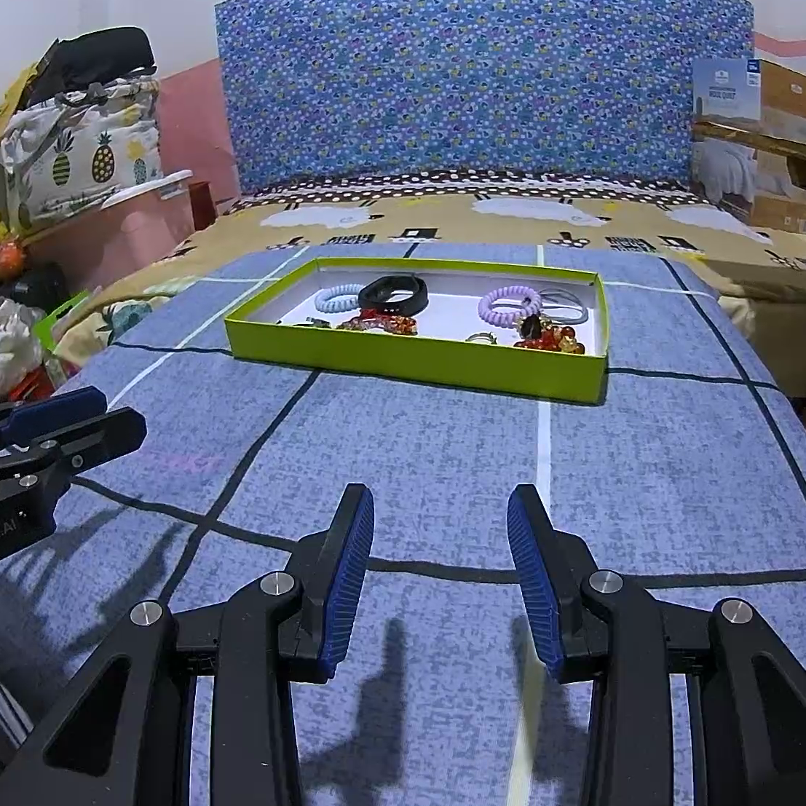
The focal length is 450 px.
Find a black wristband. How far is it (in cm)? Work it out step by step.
Location: (373, 298)
Edges: (358, 295), (427, 295)
Apparent size = 427 - 358 = 69 px
Real size ≈ 5.9 cm
Depth = focal length × real size / apparent size = 450 × 5.9 / 69 = 38.5 cm
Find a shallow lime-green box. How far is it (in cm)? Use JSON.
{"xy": [260, 328], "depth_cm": 30.9}
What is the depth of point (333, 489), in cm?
21.7
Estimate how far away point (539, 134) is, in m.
1.315
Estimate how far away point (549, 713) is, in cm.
11.8
